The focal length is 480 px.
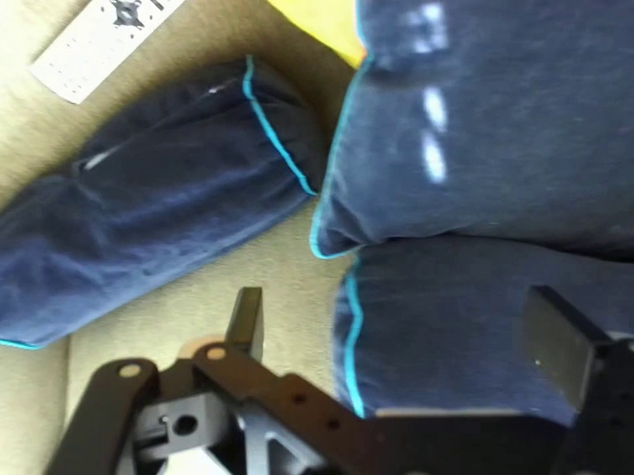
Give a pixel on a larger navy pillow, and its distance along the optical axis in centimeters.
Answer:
(539, 132), 24.5 centimeters

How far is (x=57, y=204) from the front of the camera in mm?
497

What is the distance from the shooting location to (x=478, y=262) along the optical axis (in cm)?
31.0

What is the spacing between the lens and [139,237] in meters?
0.487

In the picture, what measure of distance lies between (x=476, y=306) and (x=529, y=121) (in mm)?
115

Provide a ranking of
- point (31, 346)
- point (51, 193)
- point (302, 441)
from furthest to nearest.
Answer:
point (31, 346), point (51, 193), point (302, 441)

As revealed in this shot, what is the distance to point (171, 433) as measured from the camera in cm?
11.3

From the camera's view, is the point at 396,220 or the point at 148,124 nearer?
the point at 396,220

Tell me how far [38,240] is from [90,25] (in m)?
0.222

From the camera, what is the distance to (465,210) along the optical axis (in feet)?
0.960

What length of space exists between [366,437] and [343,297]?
0.269 m

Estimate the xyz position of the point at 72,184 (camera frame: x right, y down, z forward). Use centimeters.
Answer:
(-25.1, -5.5, 49.4)

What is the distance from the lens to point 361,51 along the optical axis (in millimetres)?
448

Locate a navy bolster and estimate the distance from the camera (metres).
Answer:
[142,204], 0.477 metres

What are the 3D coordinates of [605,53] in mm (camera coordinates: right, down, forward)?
(126, -81, 217)

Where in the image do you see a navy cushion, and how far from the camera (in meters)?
[440, 329], 0.301 meters

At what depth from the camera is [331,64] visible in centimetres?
55.1

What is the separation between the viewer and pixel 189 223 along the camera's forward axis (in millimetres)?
489

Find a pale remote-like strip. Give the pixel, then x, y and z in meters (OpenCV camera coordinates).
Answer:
(104, 47), at (-0.209, -0.187, 0.472)

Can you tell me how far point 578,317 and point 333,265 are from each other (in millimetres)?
359

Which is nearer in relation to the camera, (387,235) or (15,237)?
(387,235)
